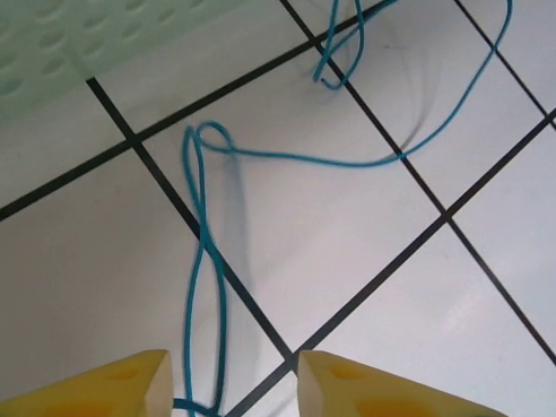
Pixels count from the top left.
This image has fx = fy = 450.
Robot, how far forward along the gripper's pointing direction is the pale green basket near (5,36) from your fingertips?
Answer:
2.0 inches
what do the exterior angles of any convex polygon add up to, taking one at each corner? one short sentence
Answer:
they always add up to 360 degrees.
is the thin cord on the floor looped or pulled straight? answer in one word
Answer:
looped
Which side of the fingers is the pale green basket near (5,36) on, and how far over?
Answer:
Left 2.3 inches
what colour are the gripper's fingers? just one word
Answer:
yellow
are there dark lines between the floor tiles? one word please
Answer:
yes
